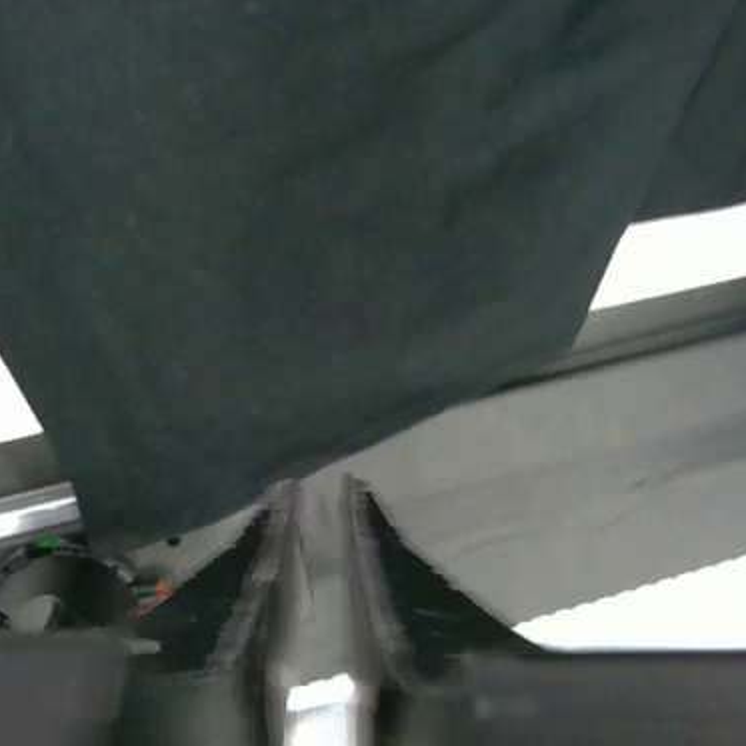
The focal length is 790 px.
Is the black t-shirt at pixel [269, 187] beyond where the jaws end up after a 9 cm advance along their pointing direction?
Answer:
Yes.
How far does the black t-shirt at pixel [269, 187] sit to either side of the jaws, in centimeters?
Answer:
2.0 cm left.
